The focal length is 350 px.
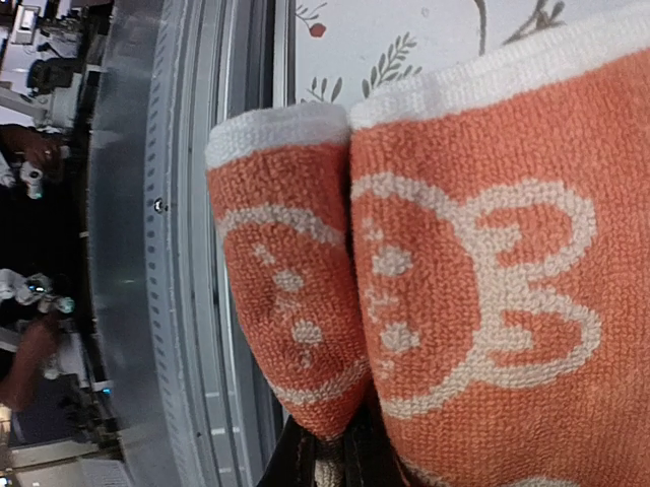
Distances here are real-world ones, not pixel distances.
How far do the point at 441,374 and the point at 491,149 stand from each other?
4.6cm

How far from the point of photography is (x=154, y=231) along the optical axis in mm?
222

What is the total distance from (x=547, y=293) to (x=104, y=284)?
491mm

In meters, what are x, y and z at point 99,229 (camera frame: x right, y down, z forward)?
(-0.323, -0.016, 0.419)

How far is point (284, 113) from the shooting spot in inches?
2.90

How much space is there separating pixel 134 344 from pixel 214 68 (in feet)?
0.873

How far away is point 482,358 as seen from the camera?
0.060 metres

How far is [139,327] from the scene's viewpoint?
0.272 meters

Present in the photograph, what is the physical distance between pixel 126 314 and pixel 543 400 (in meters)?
0.355

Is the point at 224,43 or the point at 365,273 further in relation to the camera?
the point at 224,43

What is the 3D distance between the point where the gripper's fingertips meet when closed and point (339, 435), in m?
0.018

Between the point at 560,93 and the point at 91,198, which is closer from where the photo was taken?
the point at 560,93

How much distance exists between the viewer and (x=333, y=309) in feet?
0.247

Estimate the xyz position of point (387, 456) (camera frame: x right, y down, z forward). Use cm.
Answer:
(1.3, 4.7, 6.4)

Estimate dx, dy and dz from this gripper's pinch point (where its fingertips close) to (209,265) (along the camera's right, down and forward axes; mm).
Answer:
(-60, -40, 75)

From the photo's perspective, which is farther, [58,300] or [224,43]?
[58,300]

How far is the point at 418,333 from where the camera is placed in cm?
6.6

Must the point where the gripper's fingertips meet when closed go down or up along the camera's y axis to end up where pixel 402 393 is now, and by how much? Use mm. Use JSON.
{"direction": "up", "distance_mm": 21}

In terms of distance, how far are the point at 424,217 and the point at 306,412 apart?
5.2 cm

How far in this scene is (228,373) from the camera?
0.534ft

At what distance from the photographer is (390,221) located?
68mm

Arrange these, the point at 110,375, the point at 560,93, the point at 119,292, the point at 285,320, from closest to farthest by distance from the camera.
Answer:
the point at 560,93
the point at 285,320
the point at 119,292
the point at 110,375

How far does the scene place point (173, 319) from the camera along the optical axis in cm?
20.4

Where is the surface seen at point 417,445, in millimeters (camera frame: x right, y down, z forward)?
(20, 44, 64)

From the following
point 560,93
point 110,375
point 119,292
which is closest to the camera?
point 560,93

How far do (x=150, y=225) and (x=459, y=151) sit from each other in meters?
0.224

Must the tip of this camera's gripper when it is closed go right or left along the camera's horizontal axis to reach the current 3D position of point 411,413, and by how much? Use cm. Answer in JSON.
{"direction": "right", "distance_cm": 1.6}
